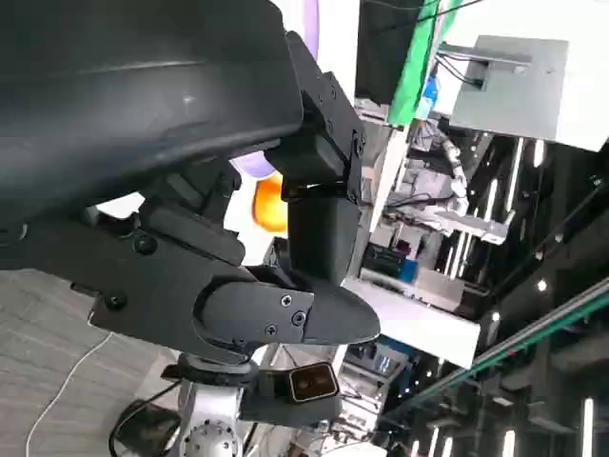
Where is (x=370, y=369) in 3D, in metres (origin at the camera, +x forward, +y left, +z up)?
(4.399, -0.718, -1.651)

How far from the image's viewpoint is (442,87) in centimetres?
149.5

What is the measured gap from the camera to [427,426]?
182.09 inches

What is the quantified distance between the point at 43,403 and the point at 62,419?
0.149m

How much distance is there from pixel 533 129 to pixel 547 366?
250.5 centimetres

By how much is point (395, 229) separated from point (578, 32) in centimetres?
301.2

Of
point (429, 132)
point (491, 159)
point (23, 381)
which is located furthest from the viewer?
point (491, 159)

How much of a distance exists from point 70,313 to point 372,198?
1083mm

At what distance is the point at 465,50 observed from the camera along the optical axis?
4.341ft

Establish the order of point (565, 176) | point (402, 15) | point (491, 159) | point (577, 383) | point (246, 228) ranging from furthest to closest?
point (491, 159) > point (565, 176) > point (577, 383) > point (402, 15) > point (246, 228)

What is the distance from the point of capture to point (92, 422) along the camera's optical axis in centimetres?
144.7

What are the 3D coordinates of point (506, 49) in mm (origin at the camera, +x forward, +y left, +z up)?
(1325, -704, 650)

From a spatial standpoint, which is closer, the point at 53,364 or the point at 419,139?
the point at 53,364

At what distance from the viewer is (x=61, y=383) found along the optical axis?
1.237m

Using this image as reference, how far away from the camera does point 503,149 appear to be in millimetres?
4651

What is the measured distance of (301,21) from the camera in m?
0.375

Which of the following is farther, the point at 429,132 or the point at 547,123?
the point at 429,132

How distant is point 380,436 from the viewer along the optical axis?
187.26 inches

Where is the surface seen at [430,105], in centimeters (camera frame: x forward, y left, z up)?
(127.0, -41.1, 42.6)

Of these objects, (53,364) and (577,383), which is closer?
(53,364)

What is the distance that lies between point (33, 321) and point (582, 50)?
2.240m

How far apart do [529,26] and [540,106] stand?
2.031 feet

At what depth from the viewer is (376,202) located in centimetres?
140.0
